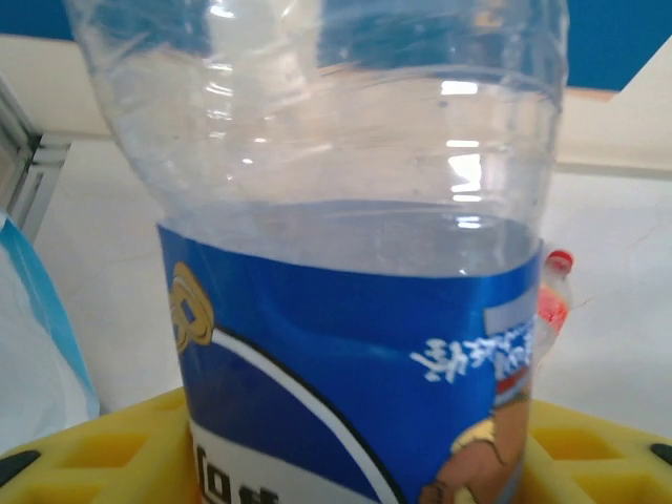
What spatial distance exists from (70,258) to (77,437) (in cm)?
48.2

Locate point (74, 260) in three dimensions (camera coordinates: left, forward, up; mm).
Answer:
(302, 471, -11)

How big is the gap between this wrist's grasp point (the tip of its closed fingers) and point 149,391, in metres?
0.387

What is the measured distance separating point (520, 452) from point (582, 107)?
2.133 feet

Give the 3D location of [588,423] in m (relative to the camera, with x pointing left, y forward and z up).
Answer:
(-0.043, 0.070, -0.029)

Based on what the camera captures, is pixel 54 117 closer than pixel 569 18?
No

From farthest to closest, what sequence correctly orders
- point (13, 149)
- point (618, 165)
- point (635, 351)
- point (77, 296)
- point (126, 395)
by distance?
1. point (618, 165)
2. point (13, 149)
3. point (635, 351)
4. point (77, 296)
5. point (126, 395)

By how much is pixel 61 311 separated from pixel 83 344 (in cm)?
20.8

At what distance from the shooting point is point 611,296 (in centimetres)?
54.4

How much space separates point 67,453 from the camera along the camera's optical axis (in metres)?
0.064

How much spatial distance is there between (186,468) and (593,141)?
2.425 ft

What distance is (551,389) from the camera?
18.50 inches

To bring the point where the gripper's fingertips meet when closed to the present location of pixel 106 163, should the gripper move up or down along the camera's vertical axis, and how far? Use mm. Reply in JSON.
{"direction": "up", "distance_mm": 152}

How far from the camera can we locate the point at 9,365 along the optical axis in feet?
0.569

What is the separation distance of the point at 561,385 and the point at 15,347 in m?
0.510

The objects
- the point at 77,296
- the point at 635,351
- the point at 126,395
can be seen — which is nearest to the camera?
the point at 126,395

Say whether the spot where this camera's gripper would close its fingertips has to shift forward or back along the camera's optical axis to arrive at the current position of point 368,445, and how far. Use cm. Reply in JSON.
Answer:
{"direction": "back", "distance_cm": 4.4}

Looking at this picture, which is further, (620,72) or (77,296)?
(620,72)

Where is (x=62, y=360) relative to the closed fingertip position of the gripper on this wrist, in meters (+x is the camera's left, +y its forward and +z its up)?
(0.150, 0.128, -0.024)

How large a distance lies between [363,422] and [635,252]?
68.7 centimetres

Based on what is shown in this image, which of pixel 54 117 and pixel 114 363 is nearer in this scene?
pixel 114 363

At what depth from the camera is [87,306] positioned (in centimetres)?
44.8

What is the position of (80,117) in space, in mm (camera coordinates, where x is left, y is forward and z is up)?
(346, 551, 181)

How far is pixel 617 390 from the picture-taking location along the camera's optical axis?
0.480 m

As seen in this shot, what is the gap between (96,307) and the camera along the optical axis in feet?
1.470

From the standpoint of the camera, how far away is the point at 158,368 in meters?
0.426

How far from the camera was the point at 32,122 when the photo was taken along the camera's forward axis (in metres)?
0.554
